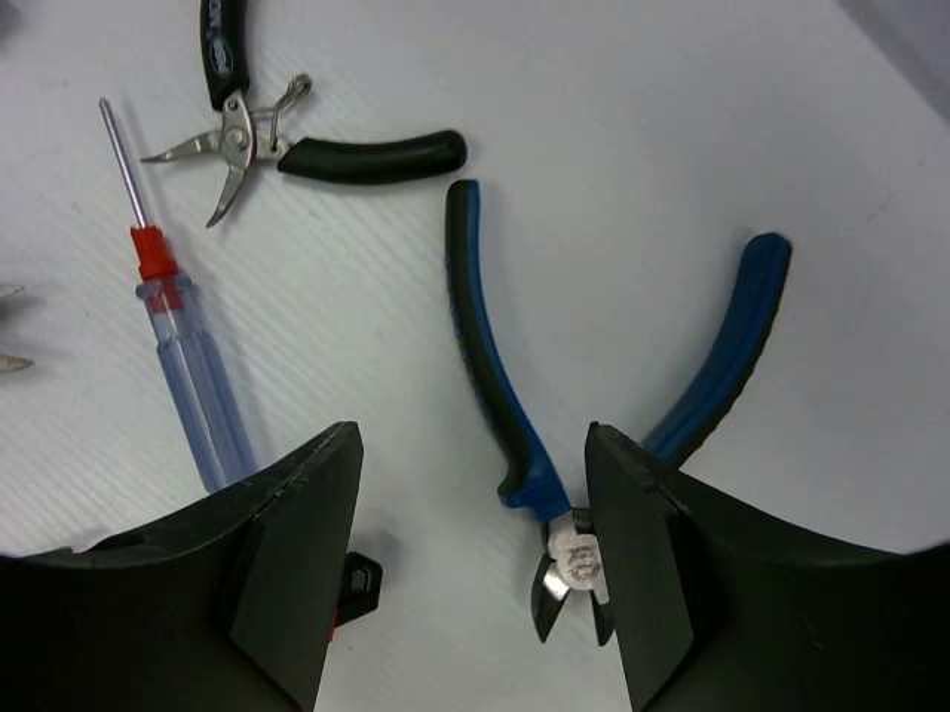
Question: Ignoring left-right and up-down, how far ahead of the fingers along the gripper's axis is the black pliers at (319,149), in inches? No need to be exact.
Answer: 3in

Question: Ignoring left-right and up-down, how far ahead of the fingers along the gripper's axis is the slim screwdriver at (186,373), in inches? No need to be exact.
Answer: 1in

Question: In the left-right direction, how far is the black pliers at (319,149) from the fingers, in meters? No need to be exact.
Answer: 0.05m to the left

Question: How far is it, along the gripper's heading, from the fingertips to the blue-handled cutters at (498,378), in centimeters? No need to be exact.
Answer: 3cm

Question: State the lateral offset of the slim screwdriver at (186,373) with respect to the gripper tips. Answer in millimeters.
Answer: 85mm to the left

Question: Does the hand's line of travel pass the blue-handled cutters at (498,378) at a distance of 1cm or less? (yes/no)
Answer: No

